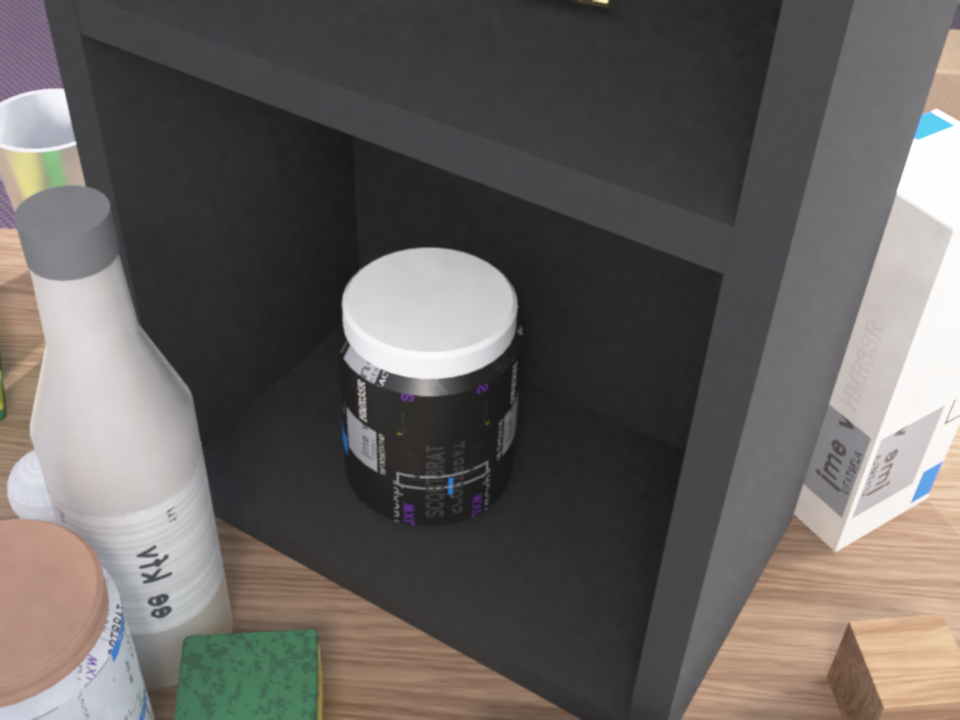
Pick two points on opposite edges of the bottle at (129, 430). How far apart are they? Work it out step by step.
Physical size ≈ 5.8 cm
Edge pixels: (38, 459), (194, 411)
Size in the image = √((194 - 38)² + (459 - 411)²) = 163 px
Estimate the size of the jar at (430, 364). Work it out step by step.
Physical size ≈ 13.0 cm
Edge pixels: (430, 248), (430, 525)
Size in the image = 525 - 248 = 277 px
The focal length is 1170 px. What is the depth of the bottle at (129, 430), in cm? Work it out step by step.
Depth = focal length × physical size / size in the image = 1170 × 5.8 / 163 = 41.6 cm
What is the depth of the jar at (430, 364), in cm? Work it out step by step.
Depth = focal length × physical size / size in the image = 1170 × 13.0 / 277 = 54.9 cm
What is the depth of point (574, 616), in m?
0.529
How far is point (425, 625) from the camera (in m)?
0.535
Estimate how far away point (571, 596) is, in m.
0.538
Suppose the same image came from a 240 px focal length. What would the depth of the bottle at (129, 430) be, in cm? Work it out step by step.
Depth = focal length × physical size / size in the image = 240 × 5.8 / 163 = 8.5 cm
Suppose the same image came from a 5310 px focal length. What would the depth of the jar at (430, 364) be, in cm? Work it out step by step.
Depth = focal length × physical size / size in the image = 5310 × 13.0 / 277 = 249.2 cm
